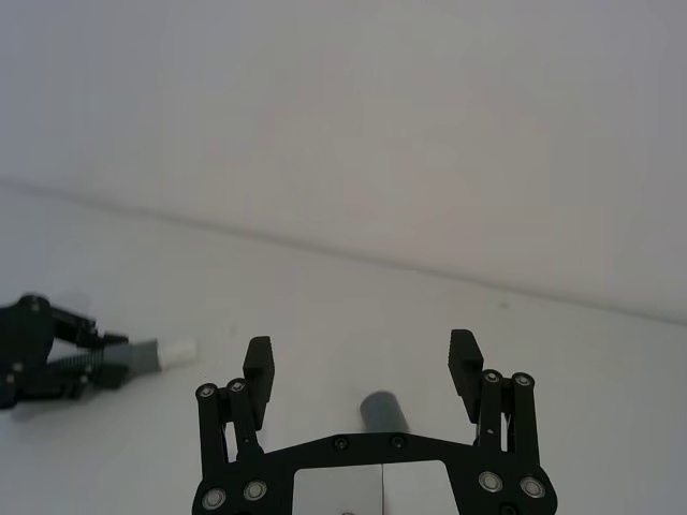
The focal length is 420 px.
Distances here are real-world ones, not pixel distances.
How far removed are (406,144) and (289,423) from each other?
0.930ft

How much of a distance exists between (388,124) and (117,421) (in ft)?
1.120

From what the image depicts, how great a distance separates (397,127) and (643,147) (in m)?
0.220

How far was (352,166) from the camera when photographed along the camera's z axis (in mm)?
455

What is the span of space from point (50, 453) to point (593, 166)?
481 millimetres

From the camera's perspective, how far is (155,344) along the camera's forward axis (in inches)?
12.80

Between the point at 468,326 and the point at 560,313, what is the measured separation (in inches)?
3.96

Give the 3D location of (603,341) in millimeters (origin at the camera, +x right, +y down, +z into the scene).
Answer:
(234, 76, 379)

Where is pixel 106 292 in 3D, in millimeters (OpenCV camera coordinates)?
(-228, 33, 399)

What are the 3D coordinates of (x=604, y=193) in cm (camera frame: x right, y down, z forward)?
(24.6, -6.1, 39.8)

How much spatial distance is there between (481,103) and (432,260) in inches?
6.89

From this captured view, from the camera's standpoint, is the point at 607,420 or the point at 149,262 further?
the point at 149,262

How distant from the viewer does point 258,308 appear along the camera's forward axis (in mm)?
388

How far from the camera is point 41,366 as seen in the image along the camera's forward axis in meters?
0.269

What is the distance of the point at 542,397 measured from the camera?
0.323 meters

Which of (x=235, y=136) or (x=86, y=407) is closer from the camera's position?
(x=86, y=407)

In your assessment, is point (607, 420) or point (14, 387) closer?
point (14, 387)

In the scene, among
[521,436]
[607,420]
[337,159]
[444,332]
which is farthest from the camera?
[337,159]

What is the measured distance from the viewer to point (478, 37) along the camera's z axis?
14.06 inches

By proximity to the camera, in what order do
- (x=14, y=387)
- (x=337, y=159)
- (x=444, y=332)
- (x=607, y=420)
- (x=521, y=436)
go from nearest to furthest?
(x=521, y=436) → (x=14, y=387) → (x=607, y=420) → (x=444, y=332) → (x=337, y=159)

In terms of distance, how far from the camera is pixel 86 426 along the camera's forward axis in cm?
27.9

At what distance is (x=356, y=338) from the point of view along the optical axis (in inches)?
14.26

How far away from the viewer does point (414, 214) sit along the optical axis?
0.464 meters
